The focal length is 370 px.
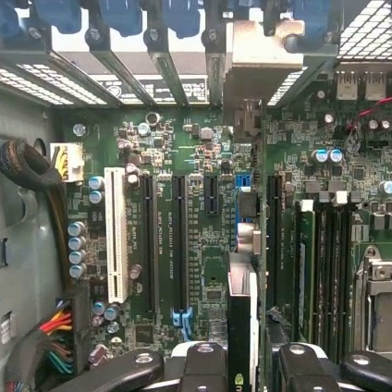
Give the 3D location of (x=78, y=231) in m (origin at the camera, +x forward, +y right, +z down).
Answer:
(0.239, -0.074, 0.023)

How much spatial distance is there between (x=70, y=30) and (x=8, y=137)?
3.60 inches

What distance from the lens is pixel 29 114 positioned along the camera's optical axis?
0.708 ft

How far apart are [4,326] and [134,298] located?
0.080 meters

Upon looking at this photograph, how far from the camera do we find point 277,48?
0.126m

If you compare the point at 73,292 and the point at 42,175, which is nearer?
the point at 42,175

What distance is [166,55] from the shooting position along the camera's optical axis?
0.449 ft

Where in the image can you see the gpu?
[241, 315]

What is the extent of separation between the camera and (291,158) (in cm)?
23.6

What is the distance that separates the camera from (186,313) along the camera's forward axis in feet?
0.779

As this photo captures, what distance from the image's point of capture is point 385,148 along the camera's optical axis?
231mm

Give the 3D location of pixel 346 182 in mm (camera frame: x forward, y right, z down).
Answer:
(234, 100, -9)

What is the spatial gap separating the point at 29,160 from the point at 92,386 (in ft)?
0.468

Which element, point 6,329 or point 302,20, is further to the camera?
point 6,329

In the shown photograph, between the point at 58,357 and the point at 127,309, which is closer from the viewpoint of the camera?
the point at 58,357

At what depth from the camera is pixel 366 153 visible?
0.232 m

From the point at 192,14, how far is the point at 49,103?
0.439 feet

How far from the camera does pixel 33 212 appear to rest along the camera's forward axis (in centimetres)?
21.0
